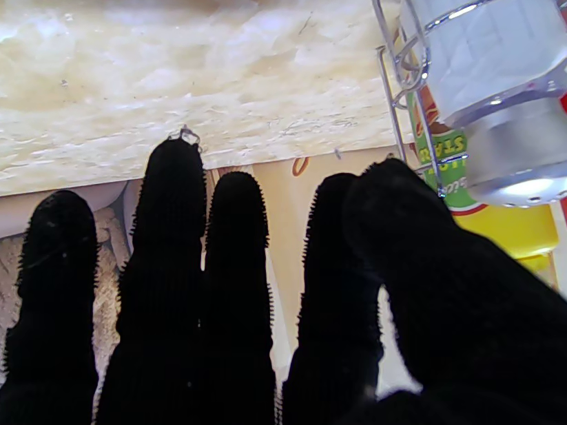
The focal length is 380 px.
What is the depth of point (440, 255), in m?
0.064
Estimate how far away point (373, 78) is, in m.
0.251
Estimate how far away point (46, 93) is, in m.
0.192
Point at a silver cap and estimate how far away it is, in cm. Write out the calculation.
Pixel: (533, 157)
Endpoints: (512, 105), (544, 203)
Apparent size = √((544 - 512)² + (203 - 105)²) = 103 px
Actual size ≈ 3.3 cm
Distance = focal length × actual size / apparent size = 380 × 3.3 / 103 = 12.2 cm
